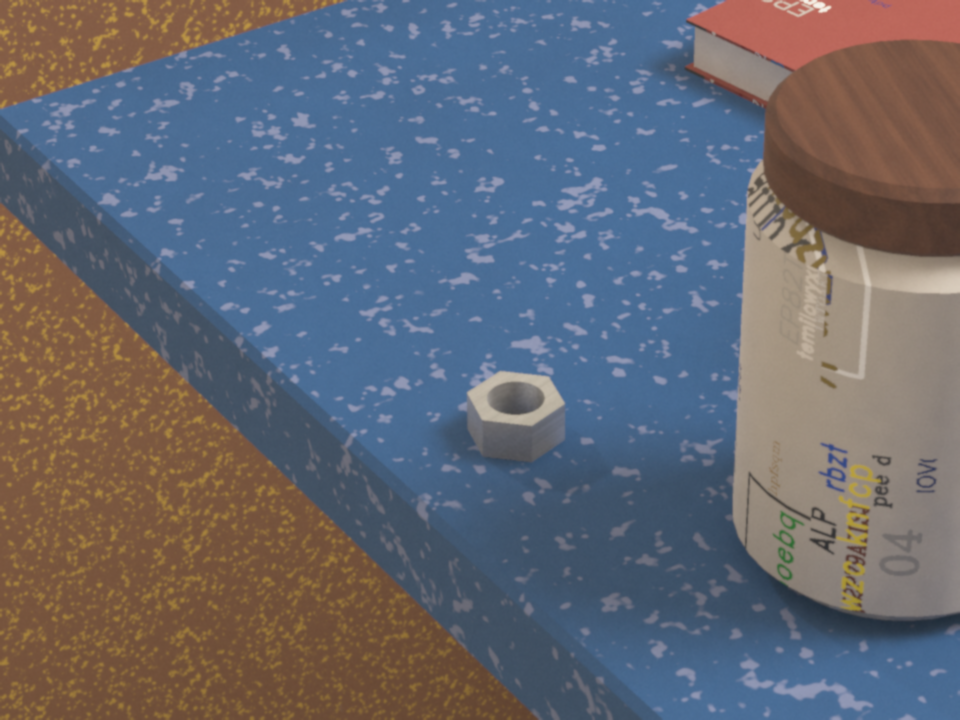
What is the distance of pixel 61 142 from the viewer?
753 millimetres

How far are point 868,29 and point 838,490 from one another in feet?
0.76

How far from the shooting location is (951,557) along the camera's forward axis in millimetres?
572

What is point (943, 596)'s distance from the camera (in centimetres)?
57.7

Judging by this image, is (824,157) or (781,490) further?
(781,490)

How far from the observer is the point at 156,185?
73.5cm

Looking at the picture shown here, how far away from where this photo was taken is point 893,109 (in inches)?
21.75

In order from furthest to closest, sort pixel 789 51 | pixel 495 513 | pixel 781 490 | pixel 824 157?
pixel 789 51, pixel 495 513, pixel 781 490, pixel 824 157

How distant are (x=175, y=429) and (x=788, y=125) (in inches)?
29.02

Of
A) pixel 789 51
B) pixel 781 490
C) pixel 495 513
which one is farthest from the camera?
pixel 789 51

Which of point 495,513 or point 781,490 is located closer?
point 781,490

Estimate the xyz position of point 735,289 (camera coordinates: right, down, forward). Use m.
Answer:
(0.062, -0.017, 0.691)

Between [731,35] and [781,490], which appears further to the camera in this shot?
[731,35]

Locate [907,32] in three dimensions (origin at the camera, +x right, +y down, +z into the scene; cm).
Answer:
(11.4, -8.7, 76.5)

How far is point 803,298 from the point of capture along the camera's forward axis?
54.9 centimetres

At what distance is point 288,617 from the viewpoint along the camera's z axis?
1.35m

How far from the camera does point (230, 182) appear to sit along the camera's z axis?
73.5 centimetres

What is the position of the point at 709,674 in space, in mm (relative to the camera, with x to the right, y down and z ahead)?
(46, 63, 575)

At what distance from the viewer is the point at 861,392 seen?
552 millimetres

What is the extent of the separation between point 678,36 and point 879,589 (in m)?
0.26

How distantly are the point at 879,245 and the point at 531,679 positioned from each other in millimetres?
128

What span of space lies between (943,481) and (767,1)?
9.91 inches

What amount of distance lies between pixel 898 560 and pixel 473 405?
0.362ft
